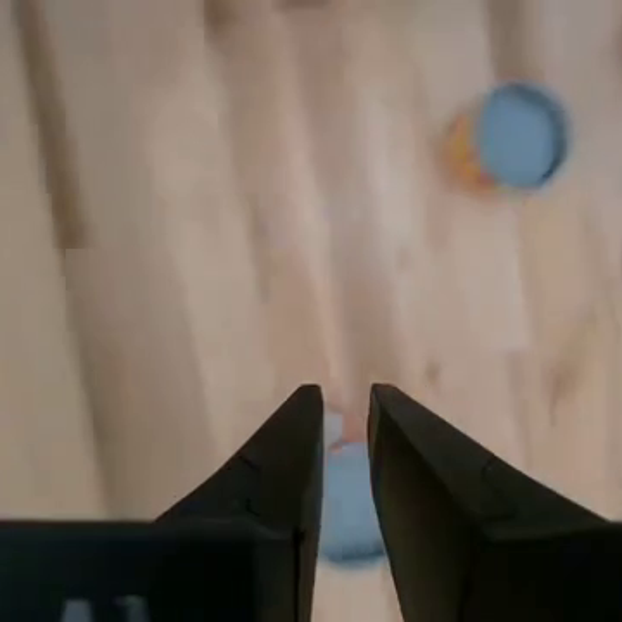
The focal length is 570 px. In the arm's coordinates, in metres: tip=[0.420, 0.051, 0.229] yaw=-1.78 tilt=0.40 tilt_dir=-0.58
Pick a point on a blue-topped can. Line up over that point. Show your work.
Blue-topped can: pixel (349, 508)
Going straight down, the gripper lands at: (251, 347)
Offset right in the image ≈ 0.044 m
Offset up in the image ≈ -0.078 m
Image right, in the arm's axes = (cos(yaw), sin(yaw)) = (cos(-1.78), sin(-1.78)) = (-0.208, -0.978)
Image up, in the arm's axes = (-sin(yaw), cos(yaw)) = (0.978, -0.208)
Move = offset right × image right + offset up × image up = 0.044 × (-0.208, -0.978) + (-0.078) × (0.978, -0.208) = (-0.085, -0.027) m
New position = tip + move = (0.420, 0.051) + (-0.085, -0.027) = (0.335, 0.024) m
Distance to move = √((-0.085)² + (-0.027)²) = 0.089 m
Lined up before moving (within 0.02 m)? 0.089 ≥ 0.02, so no
